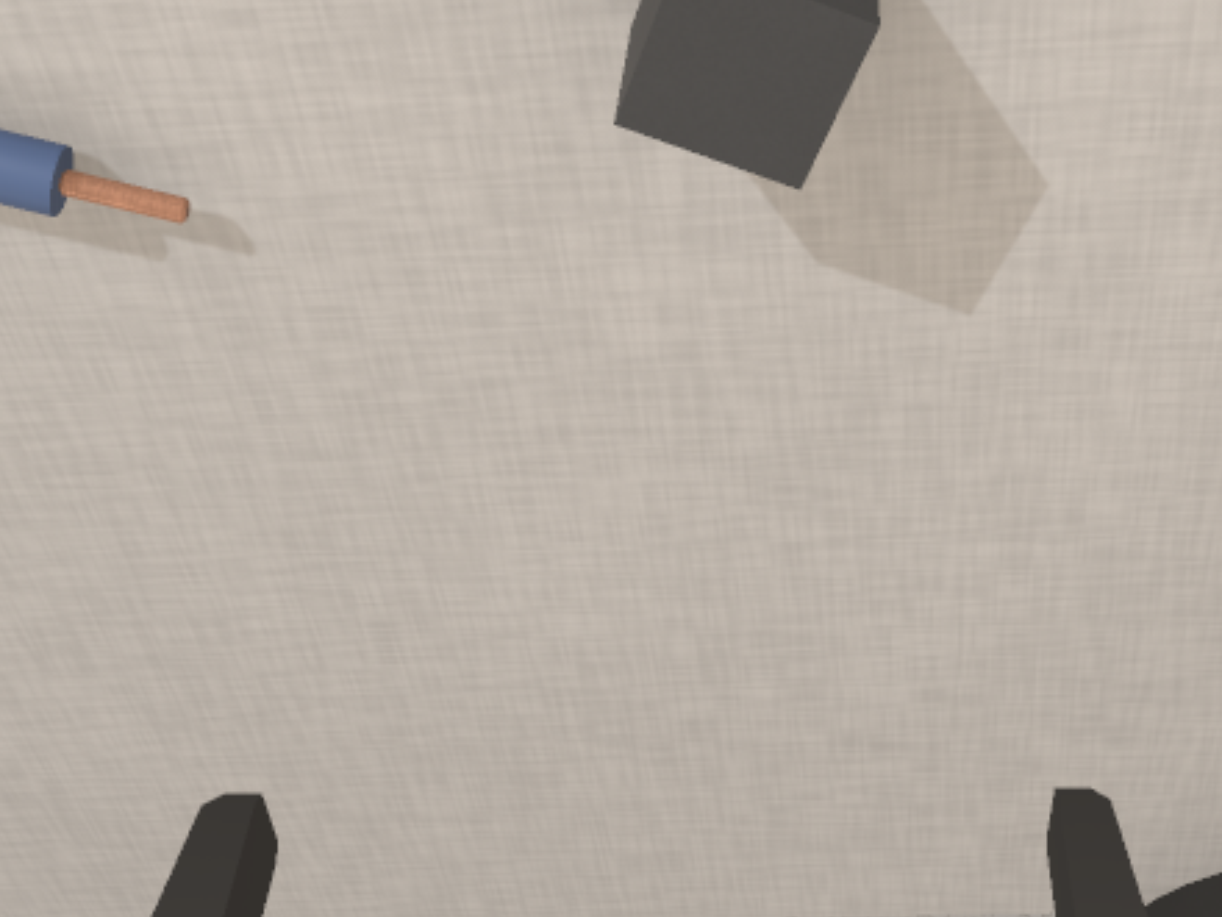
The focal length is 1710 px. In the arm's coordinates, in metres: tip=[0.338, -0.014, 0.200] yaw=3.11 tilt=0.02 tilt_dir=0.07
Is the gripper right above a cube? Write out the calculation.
Cube: at (751, 26)
Where the gripper would land: (725, 97)
Gap right in the image ≈ 0.003 m
Gap up in the image ≈ 0.010 m
Image right, in the arm's axes = (cos(yaw), sin(yaw)) = (cos(3.11), sin(3.11)) = (-1.000, 0.032)
Image up, in the arm's axes = (-sin(yaw), cos(yaw)) = (-0.032, -1.000)
Move = gap right · image right + gap up · image up = 0.003 · (-1.000, 0.032) + 0.010 · (-0.032, -1.000) = (-0.003, -0.010) m
New position = tip + move = (0.338, -0.014) + (-0.003, -0.010) = (0.335, -0.024) m
Length of the move = √((-0.003)² + (-0.010)²) = 0.010 m
Lined up (within 0.02 m)? 0.010 < 0.02, so yes
